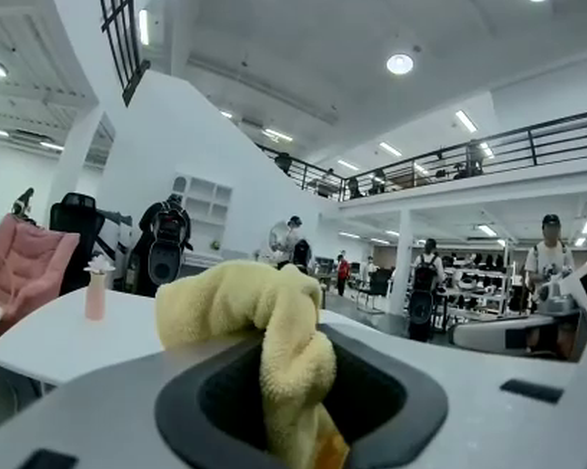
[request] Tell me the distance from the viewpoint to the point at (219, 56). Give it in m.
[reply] I'd say 4.91 m.
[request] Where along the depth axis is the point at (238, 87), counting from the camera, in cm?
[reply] Estimated at 602 cm.
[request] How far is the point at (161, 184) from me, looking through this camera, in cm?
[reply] 300 cm or so.
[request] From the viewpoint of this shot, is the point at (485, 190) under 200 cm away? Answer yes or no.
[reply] no
